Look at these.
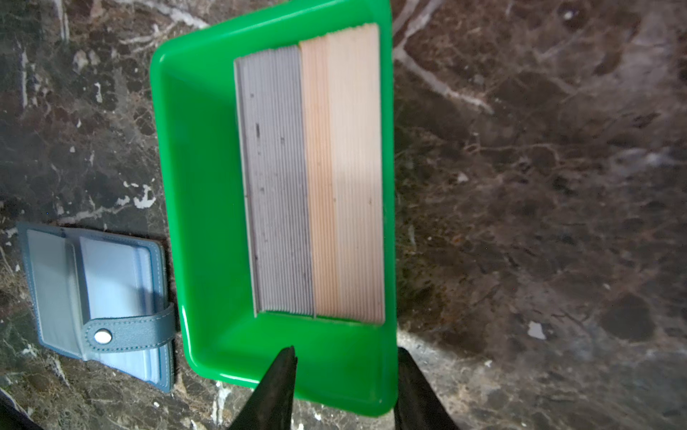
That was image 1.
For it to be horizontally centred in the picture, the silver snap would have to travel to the right.
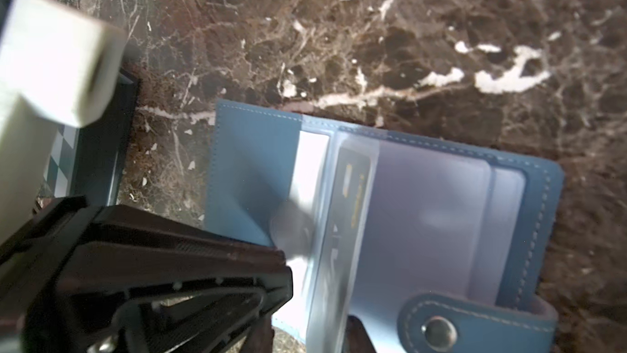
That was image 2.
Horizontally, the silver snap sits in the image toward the right.
